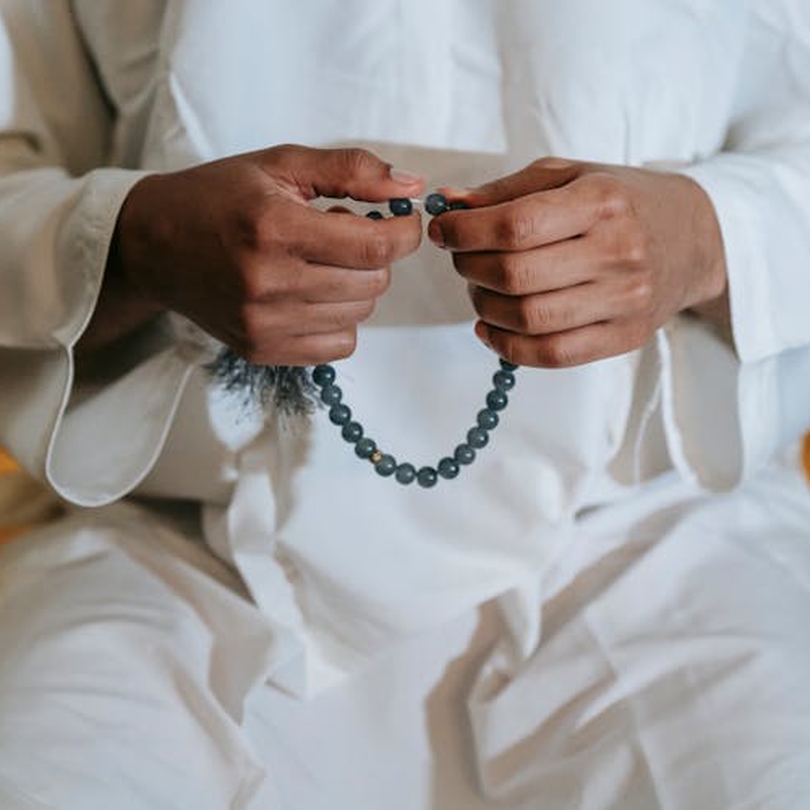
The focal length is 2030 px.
(1) Please work out how wide the beaded bracelet is. Use inches.
Solution: Looks like 2.9 inches.
(2) From this vantage point, how far off is the beaded bracelet? Use inches.
Solution: Somewhere near 32.4 inches.
